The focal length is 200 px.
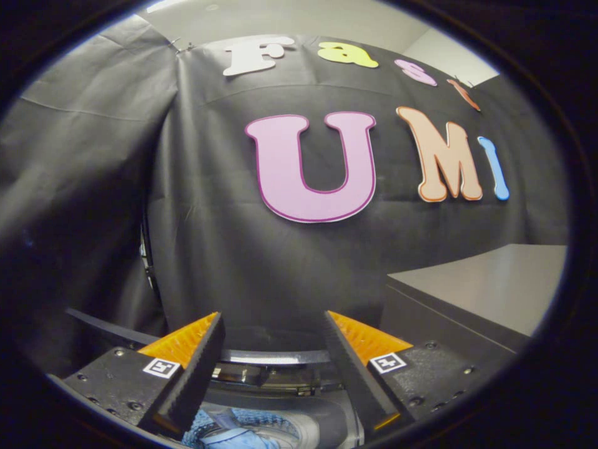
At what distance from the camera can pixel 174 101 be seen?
38.7 centimetres

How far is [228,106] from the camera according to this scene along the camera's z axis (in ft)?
1.417

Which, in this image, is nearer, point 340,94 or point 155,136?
point 155,136

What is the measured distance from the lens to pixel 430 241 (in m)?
0.432

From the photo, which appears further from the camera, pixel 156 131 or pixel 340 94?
pixel 340 94

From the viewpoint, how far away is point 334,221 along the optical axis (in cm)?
43.4

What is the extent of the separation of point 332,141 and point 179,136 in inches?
14.49

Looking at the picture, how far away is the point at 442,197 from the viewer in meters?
0.420

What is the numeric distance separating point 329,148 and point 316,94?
0.190 metres

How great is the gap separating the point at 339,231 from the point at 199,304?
0.365 meters

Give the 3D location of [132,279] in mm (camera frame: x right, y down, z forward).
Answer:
(-353, 134, 314)

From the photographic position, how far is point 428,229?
43.1 centimetres

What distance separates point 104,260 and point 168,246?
149mm

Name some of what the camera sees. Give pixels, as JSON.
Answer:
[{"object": "washing machine", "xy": [277, 357]}]

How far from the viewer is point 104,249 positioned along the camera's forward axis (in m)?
0.253

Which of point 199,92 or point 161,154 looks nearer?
point 161,154

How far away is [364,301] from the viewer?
16.91 inches

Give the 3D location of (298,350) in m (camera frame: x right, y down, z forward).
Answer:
(0.008, 0.359, 0.421)
